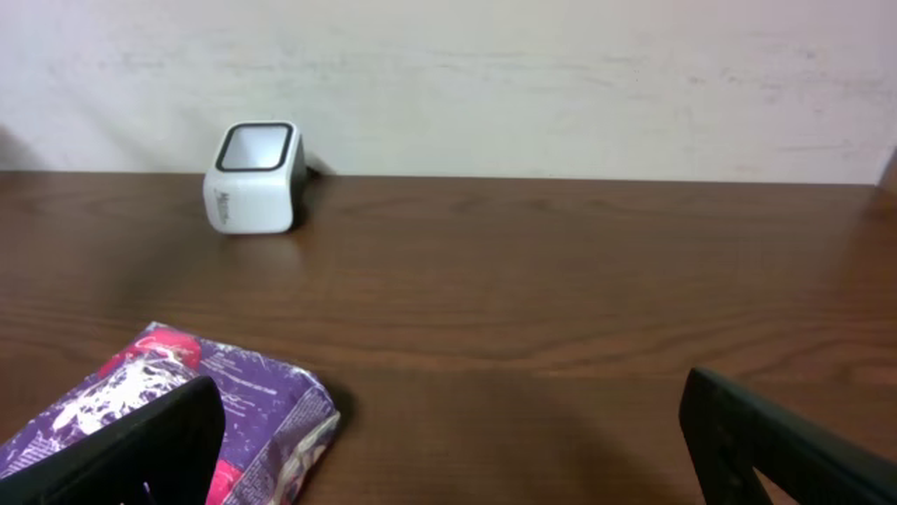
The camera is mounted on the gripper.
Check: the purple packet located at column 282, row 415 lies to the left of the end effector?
Yes
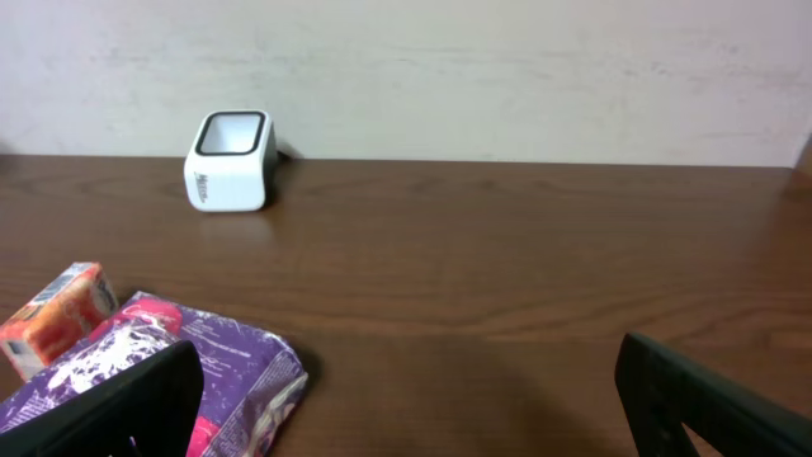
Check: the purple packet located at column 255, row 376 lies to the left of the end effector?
Yes
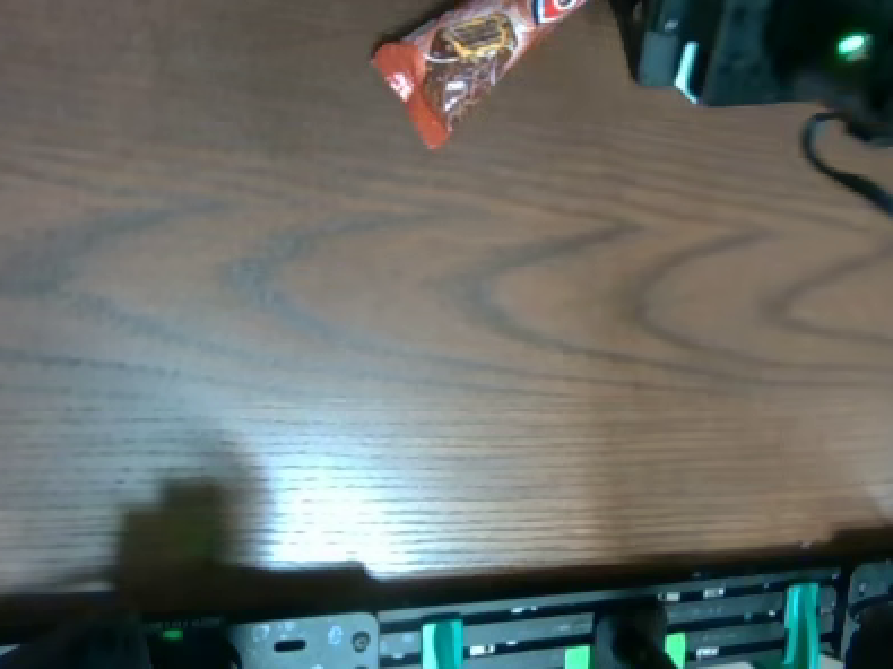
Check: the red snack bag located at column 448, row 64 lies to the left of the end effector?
Yes
